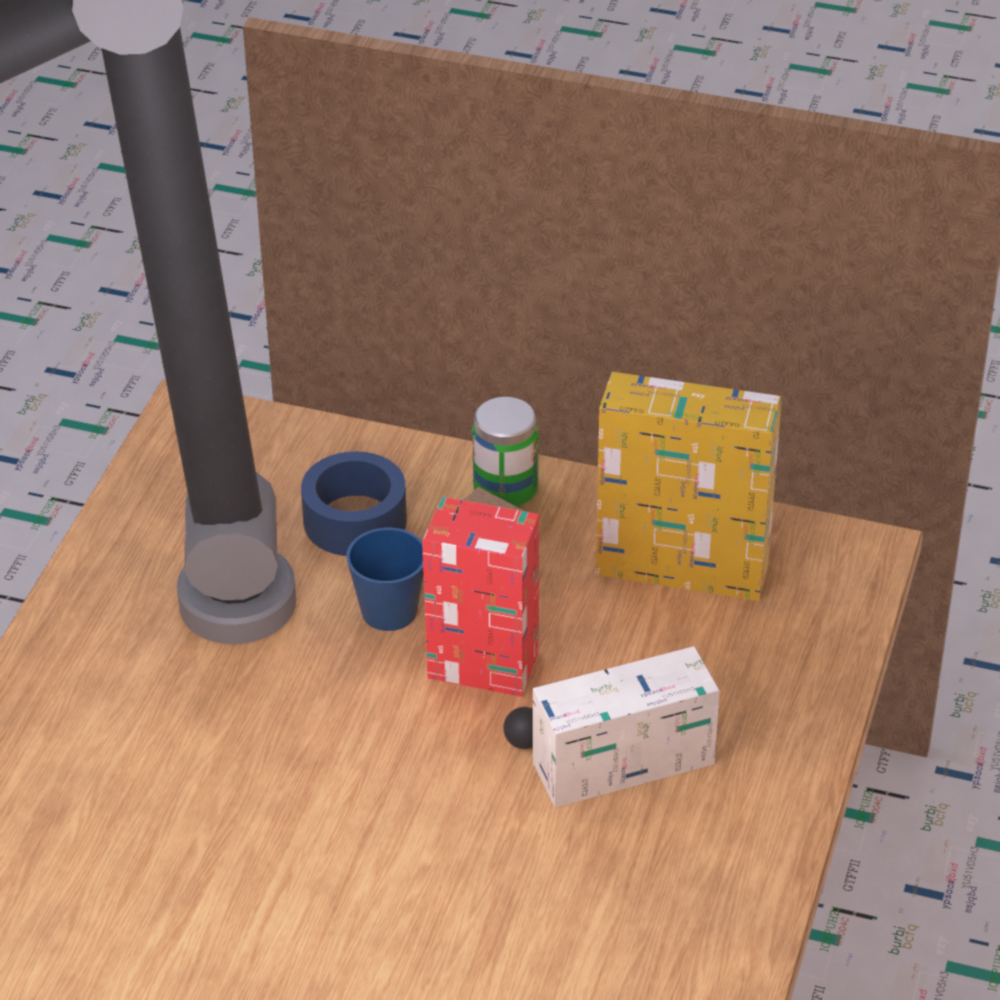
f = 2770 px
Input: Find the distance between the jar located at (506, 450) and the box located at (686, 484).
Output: 0.22 metres
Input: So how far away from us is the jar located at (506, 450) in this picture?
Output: 2.78 metres
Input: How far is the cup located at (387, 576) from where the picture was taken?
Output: 2.73 metres
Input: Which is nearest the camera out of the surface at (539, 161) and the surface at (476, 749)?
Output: the surface at (476, 749)
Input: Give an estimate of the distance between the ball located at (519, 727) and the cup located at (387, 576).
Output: 0.25 metres
